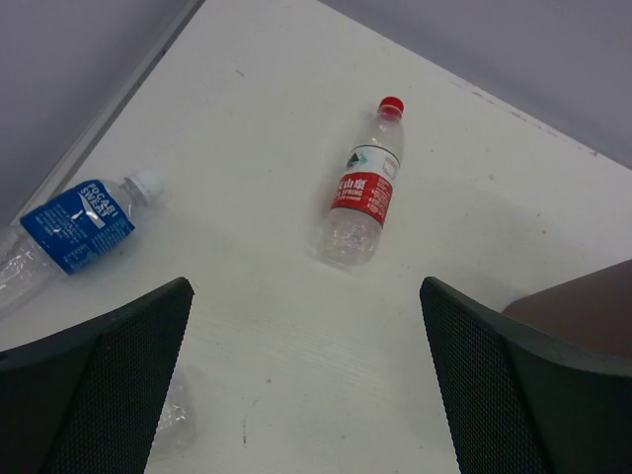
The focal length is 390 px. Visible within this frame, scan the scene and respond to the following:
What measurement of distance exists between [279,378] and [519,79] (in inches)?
23.18

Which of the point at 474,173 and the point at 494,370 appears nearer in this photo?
the point at 494,370

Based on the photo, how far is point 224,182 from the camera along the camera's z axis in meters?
0.439

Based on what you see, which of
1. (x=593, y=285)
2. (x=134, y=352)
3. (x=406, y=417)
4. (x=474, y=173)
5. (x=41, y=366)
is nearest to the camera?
(x=41, y=366)

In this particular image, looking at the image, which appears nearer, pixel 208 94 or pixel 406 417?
pixel 406 417

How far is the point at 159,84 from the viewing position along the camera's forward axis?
0.458 m

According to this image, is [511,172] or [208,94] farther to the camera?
[511,172]

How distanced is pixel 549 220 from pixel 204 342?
1.646ft

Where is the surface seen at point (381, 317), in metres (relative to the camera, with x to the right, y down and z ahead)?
(0.067, 0.087, 0.436)

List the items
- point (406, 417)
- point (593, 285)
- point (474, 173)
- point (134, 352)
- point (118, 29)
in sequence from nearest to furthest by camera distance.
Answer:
point (134, 352) → point (593, 285) → point (406, 417) → point (118, 29) → point (474, 173)

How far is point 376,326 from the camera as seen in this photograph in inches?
16.95

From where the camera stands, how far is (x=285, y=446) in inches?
14.33

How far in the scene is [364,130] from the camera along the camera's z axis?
0.486 metres

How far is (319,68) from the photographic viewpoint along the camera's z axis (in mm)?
537

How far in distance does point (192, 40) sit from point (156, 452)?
47.2 cm

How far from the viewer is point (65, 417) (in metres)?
0.077

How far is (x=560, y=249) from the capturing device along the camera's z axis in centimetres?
54.8

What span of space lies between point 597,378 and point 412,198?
0.459 meters

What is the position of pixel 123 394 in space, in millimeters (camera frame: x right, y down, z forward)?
(-51, 40, 99)

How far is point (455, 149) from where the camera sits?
1.827ft

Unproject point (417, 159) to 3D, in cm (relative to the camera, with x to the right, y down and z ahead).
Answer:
(13.1, -11.1, 53.0)

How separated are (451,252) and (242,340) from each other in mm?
282

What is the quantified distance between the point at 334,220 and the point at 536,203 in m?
0.342
